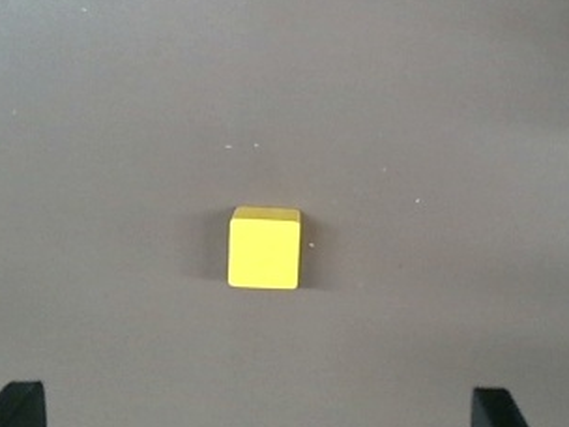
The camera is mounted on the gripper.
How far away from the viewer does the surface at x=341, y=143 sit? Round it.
about 0.56 meters

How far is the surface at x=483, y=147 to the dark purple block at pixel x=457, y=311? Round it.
I can't find the dark purple block in this picture.

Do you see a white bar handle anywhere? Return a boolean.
false

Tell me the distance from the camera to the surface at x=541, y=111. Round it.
about 0.54 meters

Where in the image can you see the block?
x=262, y=250

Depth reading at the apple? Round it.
I can't see the apple here.

